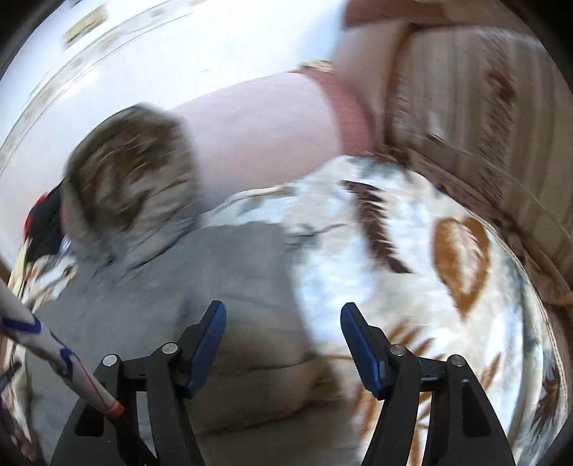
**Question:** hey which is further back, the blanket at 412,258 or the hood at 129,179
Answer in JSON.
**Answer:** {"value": "hood"}

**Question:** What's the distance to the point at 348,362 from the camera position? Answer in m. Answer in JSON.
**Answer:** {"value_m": 0.166}

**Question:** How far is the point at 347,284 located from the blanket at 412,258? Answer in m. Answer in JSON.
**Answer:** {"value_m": 0.081}

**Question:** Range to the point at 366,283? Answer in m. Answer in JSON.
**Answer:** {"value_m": 0.211}

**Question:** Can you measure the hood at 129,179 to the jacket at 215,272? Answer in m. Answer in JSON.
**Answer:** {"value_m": 0.256}

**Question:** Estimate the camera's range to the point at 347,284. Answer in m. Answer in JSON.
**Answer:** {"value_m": 0.219}

